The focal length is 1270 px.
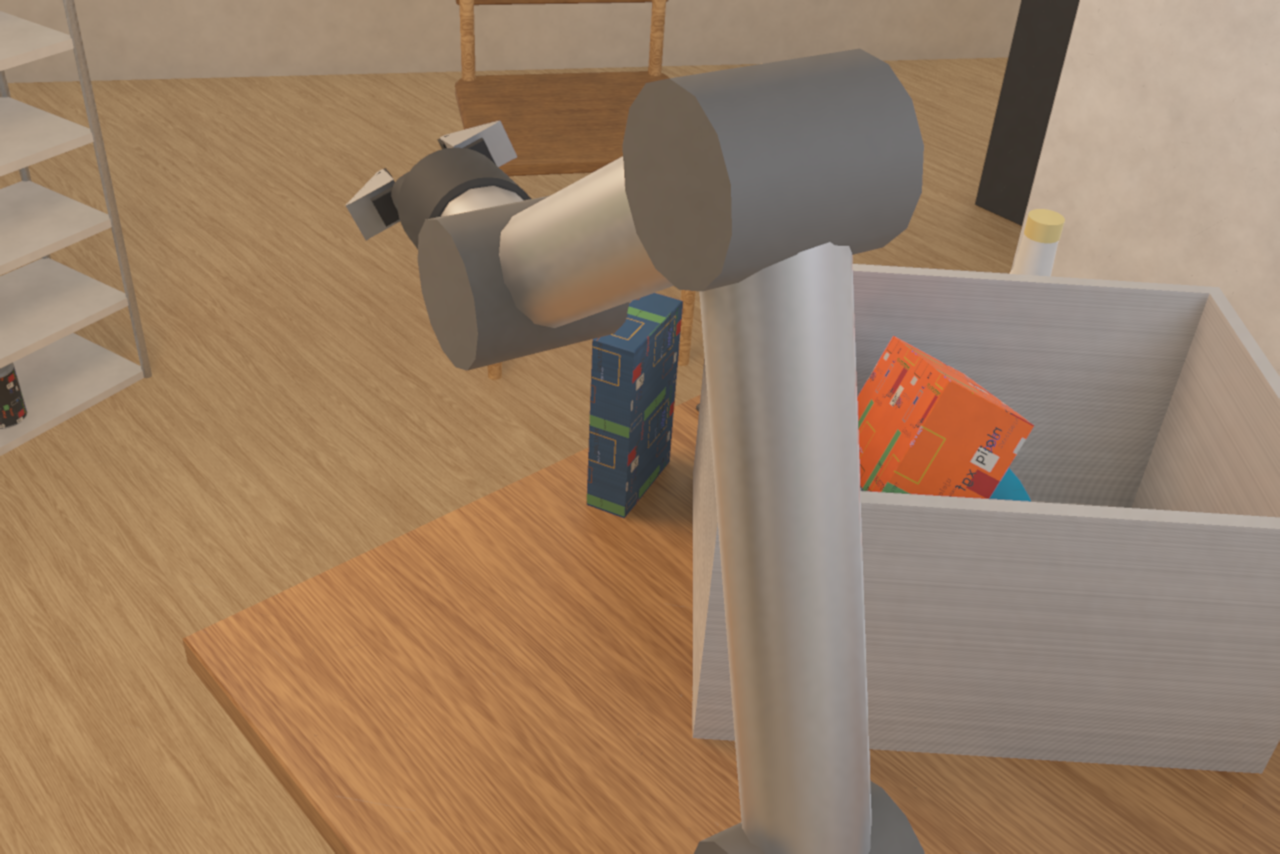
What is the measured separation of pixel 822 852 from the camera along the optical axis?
23.55 inches

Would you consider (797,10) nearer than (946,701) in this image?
No

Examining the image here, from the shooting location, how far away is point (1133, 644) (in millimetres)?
819

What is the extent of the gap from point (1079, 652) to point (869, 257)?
2233 millimetres

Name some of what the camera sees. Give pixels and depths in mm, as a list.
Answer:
- box [932, 429]: 807 mm

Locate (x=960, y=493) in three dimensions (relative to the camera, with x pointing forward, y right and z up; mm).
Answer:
(817, 207, -43)

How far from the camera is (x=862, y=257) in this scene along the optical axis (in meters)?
2.974

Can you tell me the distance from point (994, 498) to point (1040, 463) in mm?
151

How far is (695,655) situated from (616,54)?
323.1 cm

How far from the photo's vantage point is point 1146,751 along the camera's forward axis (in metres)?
0.879

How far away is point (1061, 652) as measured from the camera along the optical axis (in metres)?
0.825

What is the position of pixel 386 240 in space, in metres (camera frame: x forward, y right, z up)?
(2.918, -0.584, 0.430)

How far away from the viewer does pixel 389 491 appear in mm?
2187

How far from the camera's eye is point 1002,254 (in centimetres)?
302.4

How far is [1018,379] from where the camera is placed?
1046mm

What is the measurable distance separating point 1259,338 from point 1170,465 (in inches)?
16.10

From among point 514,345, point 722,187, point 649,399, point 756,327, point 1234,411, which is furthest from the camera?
point 649,399

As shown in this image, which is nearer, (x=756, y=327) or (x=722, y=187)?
(x=722, y=187)
